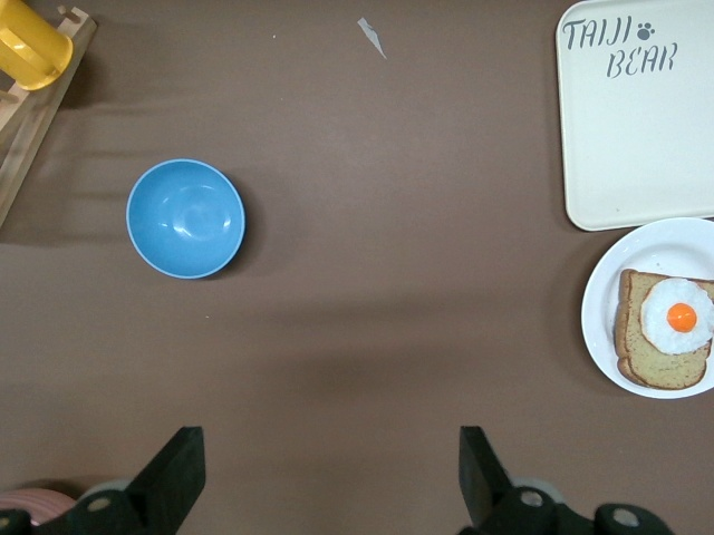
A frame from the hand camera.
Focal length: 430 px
[request] How wide should I open the fingers to get around the blue bowl?
A) 92 mm
B) 42 mm
C) 62 mm
D) 136 mm
[reply] D
[request] How far is the plate at (608, 313) away from the tray at (636, 145)?
A) 103 mm
B) 207 mm
[reply] B
